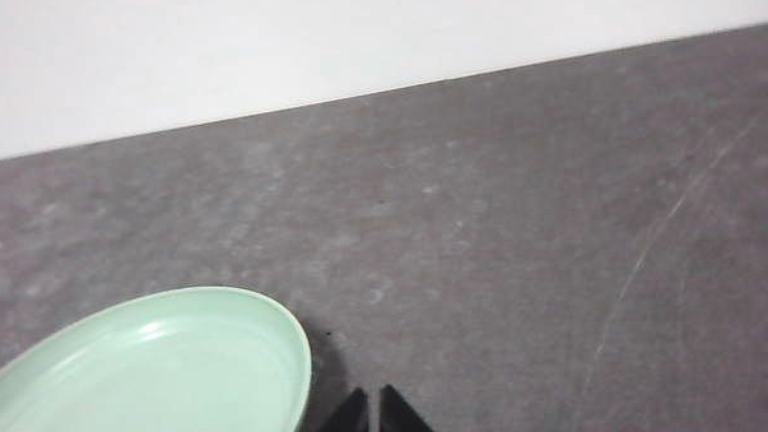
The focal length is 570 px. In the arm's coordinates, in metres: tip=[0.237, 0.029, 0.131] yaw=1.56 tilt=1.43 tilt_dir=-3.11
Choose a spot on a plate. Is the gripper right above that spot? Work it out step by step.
Plate: at (133, 424)
Going straight down, the gripper lands: below the image
Error right in the image ≈ -0.159 m
Error up in the image ≈ 0.133 m
Image right, in the arm's axes = (cos(yaw), sin(yaw)) = (cos(1.56), sin(1.56)) = (0.011, 1.000)
Image up, in the arm's axes = (-sin(yaw), cos(yaw)) = (-1.000, 0.011)
Move = error right × image right + error up × image up = -0.159 × (0.011, 1.000) + 0.133 × (-1.000, 0.011) = (-0.135, -0.158) m
Target = tip + move = (0.237, 0.029) + (-0.135, -0.158) = (0.102, -0.129) m
Distance to move = √((-0.135)² + (-0.158)²) = 0.208 m
Lined up (within 0.02 m)? 0.208 ≥ 0.02, so no
